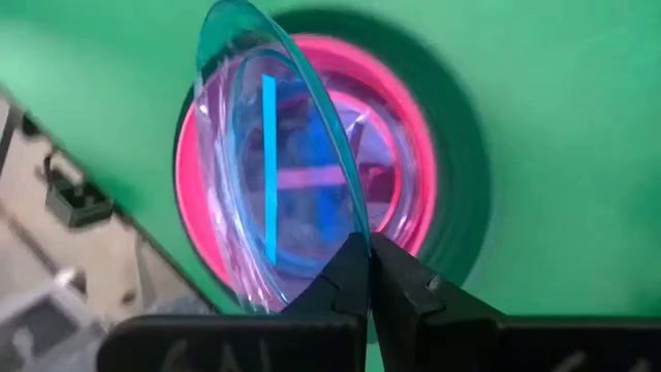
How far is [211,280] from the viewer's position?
33.7 centimetres

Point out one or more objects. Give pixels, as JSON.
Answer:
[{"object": "translucent cyan plate", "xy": [271, 145]}]

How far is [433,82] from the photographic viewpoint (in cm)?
20.7

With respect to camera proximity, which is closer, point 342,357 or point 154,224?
point 342,357

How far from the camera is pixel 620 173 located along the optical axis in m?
0.20

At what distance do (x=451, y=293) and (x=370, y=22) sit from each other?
18.7cm

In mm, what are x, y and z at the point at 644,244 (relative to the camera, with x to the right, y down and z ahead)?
(193, 35, 205)

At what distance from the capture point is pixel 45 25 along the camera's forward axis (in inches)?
13.98

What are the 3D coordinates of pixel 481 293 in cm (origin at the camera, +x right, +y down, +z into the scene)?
(11.0, 7.9, 24.6)

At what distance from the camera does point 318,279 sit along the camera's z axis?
73 mm

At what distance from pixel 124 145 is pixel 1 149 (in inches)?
81.04

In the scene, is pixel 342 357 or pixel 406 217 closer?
pixel 342 357

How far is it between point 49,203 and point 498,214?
420 mm

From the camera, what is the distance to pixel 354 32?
8.20 inches

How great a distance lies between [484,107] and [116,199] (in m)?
0.37

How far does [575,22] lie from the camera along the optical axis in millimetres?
196

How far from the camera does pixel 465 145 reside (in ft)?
0.68

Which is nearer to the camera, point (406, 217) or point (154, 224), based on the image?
point (406, 217)
